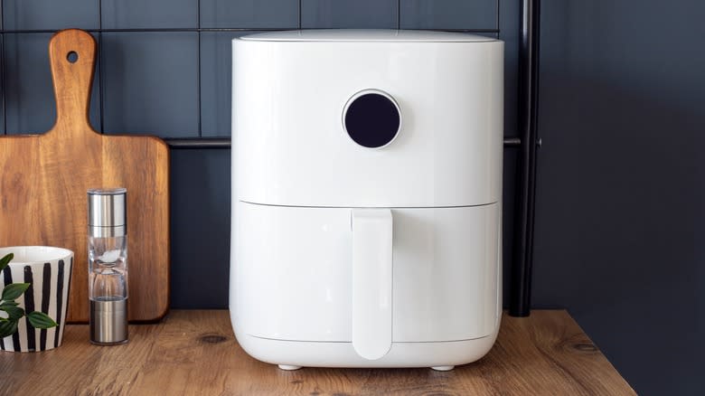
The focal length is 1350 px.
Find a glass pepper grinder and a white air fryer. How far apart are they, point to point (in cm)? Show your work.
Glass pepper grinder: at (108, 264), depth ~ 139.1 cm
White air fryer: at (365, 198), depth ~ 126.2 cm
Gap across the image ~ 27.3 cm
Depth gap = 139.1 - 126.2 = 12.9 cm
Straight-line distance = sqrt(gap across the image**2 + depth gap**2) = sqrt(27.3**2 + 12.9**2) = 30.2 cm
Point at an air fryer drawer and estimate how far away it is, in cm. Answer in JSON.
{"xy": [323, 262], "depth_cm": 127.4}
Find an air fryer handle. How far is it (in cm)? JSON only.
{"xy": [371, 281], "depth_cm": 123.5}
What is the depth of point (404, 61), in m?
1.249
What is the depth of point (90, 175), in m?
1.453
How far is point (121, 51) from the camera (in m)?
1.496
